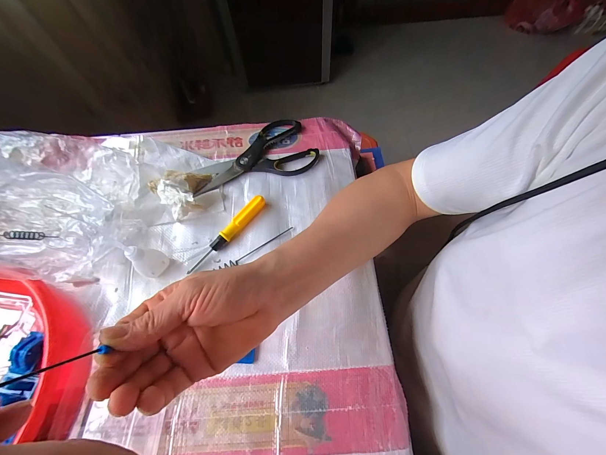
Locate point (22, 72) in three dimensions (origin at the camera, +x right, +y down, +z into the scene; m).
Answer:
(-0.883, -0.488, 0.820)

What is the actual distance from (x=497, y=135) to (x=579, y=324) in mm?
159

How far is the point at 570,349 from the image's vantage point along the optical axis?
172 mm

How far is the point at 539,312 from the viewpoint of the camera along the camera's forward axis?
0.194 meters

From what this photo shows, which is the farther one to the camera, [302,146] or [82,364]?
[302,146]

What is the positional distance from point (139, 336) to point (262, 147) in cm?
34.5

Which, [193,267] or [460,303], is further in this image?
[193,267]

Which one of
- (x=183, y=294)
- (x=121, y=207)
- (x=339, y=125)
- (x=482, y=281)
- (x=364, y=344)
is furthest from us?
(x=339, y=125)

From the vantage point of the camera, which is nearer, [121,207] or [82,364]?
[82,364]

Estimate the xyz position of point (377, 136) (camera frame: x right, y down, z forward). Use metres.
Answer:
(0.428, -0.518, 1.491)

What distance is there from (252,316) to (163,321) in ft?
0.205

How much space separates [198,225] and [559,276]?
0.392 m

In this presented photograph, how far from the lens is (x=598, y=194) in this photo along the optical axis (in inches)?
6.46

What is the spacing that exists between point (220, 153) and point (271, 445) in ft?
1.343

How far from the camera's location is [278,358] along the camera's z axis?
0.990 ft

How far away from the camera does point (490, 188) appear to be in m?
0.246

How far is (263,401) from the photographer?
283 mm

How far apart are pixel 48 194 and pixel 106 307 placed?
20.3cm

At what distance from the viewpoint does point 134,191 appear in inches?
16.28

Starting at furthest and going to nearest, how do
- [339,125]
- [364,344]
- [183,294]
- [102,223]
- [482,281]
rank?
[339,125]
[102,223]
[364,344]
[482,281]
[183,294]

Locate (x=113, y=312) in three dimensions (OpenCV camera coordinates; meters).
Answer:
(-0.245, 0.109, 0.337)

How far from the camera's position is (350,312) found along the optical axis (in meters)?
0.319

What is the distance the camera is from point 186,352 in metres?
0.201
